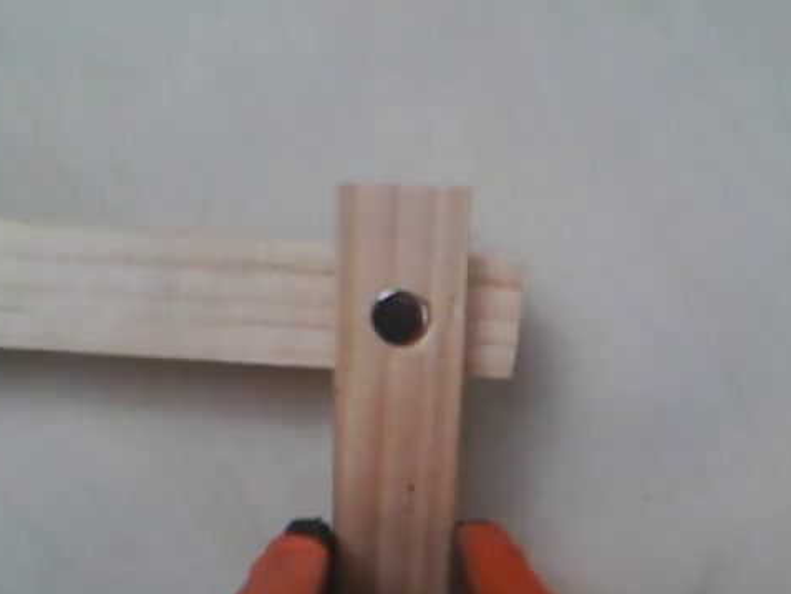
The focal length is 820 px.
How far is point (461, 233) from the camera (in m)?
0.101
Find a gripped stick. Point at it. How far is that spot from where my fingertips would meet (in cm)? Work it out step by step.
Where the fingertips would meet: pixel (395, 582), depth ≈ 12.0 cm
Gripped stick: pixel (402, 432), depth ≈ 10.6 cm
Forward = object depth - fingertip depth = 10.6 - 12.0 = -1.4 cm
Right of the fingertips ≈ 0.1 cm
Down from the fingertips ≈ -2.3 cm
Total distance = √(forward² + right² + down²) = √((-1.4)² + 0.1² + (-2.3)²) = 2.7 cm
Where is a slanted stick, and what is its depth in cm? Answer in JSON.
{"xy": [88, 301], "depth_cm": 11.3}
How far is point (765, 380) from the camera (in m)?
0.151
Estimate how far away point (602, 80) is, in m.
0.136
